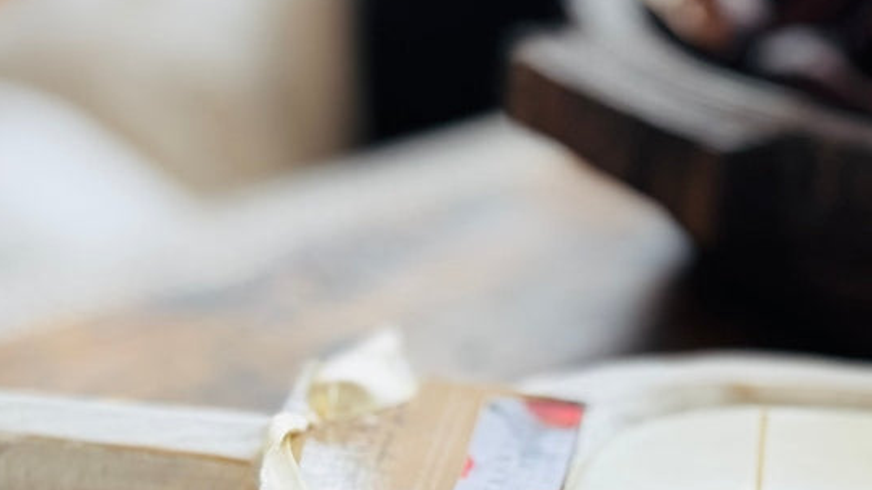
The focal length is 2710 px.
Question: What's the depth of the cream ribbon in this frame?
Answer: Looks like 24.9 inches.

Question: distance the kraft paper tag at (447,453) and the cream ribbon at (327,405)
Answer: About 1.4 inches apart.

Question: Depth to the kraft paper tag, please.
Answer: 24.2 inches or so.

